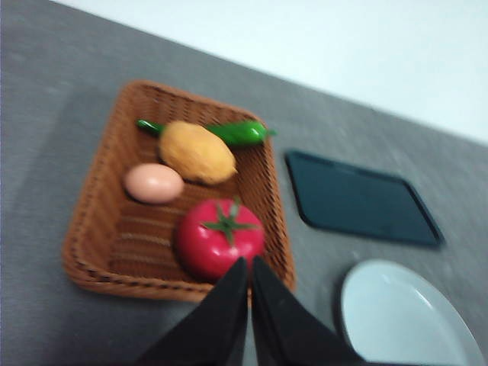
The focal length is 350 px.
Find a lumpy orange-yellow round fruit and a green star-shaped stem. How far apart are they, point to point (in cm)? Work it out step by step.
Lumpy orange-yellow round fruit: at (197, 151), depth ≈ 38.8 cm
Green star-shaped stem: at (224, 226), depth ≈ 31.0 cm
Difference in the image plane ≈ 8.3 cm
Depth difference = 38.8 − 31.0 = 7.8 cm
Straight-line distance = √(difference in the image plane² + depth difference²) = √(8.3² + 7.8²) = 11.4 cm
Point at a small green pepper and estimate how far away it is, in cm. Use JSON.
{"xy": [238, 133], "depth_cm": 44.8}
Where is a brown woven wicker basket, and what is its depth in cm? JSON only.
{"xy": [88, 255], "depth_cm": 27.0}
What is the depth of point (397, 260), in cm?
50.0
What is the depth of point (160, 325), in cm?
30.7
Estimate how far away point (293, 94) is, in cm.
75.5
